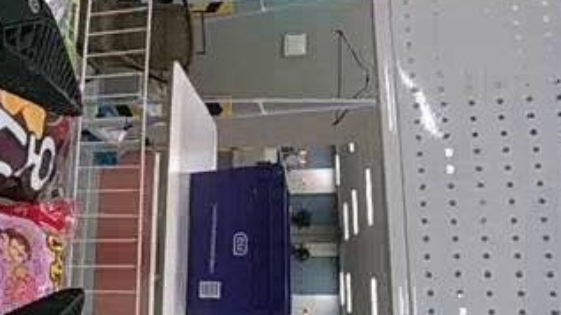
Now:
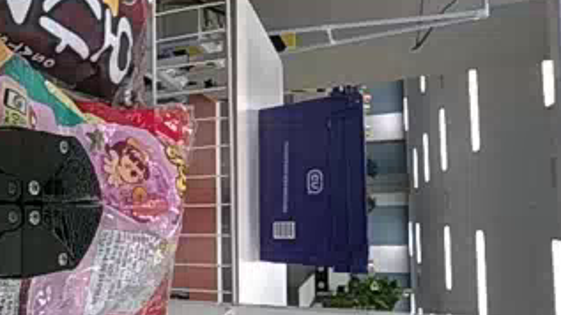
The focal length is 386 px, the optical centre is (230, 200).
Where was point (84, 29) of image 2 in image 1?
[9, 155]
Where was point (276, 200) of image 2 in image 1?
[204, 260]
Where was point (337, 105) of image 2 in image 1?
[262, 174]
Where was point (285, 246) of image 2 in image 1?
[211, 305]
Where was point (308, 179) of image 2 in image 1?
[234, 241]
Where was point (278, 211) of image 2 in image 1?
[205, 271]
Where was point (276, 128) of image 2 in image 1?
[206, 192]
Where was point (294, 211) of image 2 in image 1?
[220, 272]
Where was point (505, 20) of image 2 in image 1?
hidden
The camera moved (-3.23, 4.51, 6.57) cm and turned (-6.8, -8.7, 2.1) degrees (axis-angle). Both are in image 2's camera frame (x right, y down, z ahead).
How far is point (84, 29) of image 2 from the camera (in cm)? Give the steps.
Match in image 1: (9, 155)
Lens distortion: small
Without the rotation = (9, 155) rotated by (6.8, 8.7, -2.1) degrees = (76, 119)
Shift in y = 119 − 29 = 90 px
Pixels from centre = 119 − 200 = -81 px
Depth = (focal length × move down − pixels from centre × move ahead) ÷ shift = (386 × 4.51 − (-81) × 6.57) ÷ 90 = (1740.86 − (-532.17)) ÷ 90 = 2273.03 ÷ 90 = 25.3 cm
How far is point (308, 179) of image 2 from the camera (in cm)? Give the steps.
Match in image 1: (234, 241)
Lens distortion: small
Without the rotation = (234, 241) rotated by (6.8, 8.7, -2.1) degrees = (294, 194)
Shift in y = 194 − 179 = 15 px
Pixels from centre = 194 − 200 = -6 px
Depth = (focal length × move down − pixels from centre × move ahead) ÷ shift = (386 × 4.51 − (-6) × 6.57) ÷ 15 = (1740.86 − (-39.42)) ÷ 15 = 1780.28 ÷ 15 = 118.7 cm
